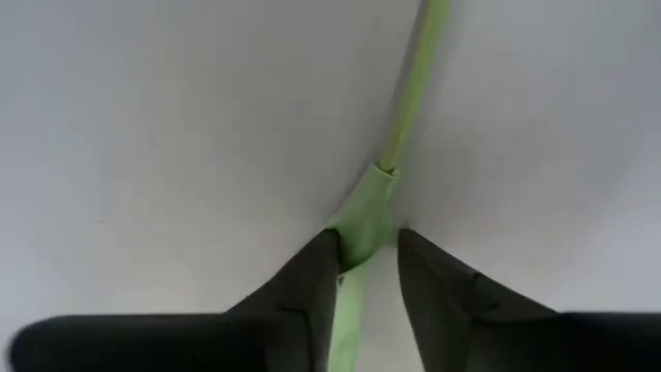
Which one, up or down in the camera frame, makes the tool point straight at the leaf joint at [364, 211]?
up
